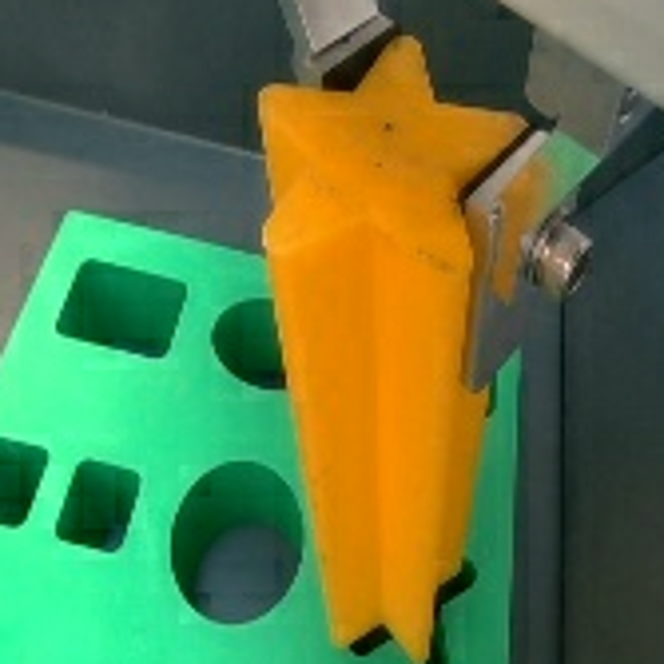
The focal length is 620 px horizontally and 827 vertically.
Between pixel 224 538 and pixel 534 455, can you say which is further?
pixel 534 455

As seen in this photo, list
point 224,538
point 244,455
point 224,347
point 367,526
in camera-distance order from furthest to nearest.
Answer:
1. point 224,347
2. point 224,538
3. point 244,455
4. point 367,526

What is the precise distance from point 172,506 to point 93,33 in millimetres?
259

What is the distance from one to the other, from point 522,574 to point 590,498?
45mm

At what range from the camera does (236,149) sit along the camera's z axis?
0.423m

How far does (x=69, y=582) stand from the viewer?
9.44 inches

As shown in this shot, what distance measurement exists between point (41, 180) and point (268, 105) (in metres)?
0.311

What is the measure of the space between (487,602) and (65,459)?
7.01 inches

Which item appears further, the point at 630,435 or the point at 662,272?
the point at 662,272

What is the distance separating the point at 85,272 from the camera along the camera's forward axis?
312mm

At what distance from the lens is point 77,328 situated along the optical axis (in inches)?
12.36

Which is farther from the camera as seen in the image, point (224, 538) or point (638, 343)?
point (638, 343)

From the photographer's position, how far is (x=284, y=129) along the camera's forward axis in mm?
132

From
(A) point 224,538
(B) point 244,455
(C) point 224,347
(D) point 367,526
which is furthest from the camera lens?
(C) point 224,347

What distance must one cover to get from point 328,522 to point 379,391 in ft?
0.114

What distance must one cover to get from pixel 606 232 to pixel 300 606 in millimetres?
257

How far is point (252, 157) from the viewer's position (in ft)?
1.383

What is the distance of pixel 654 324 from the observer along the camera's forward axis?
0.314 m

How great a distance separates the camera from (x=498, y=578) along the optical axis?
0.245 m

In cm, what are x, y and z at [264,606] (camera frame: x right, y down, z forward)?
(-3.0, 9.3, 27.7)

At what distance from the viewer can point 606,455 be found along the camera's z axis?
0.991 ft

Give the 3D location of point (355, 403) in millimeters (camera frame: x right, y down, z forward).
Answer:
(6, 12, 139)

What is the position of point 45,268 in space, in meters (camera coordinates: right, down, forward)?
(-0.134, -0.022, 0.307)
